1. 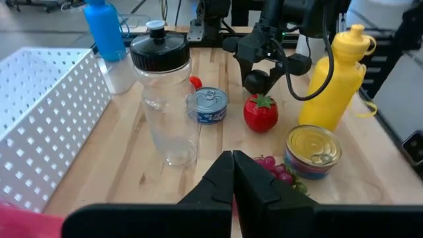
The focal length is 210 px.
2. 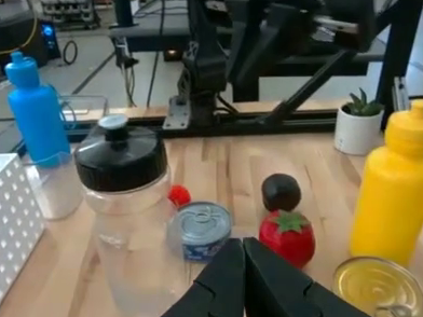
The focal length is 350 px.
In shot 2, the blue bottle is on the left.
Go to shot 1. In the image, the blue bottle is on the left.
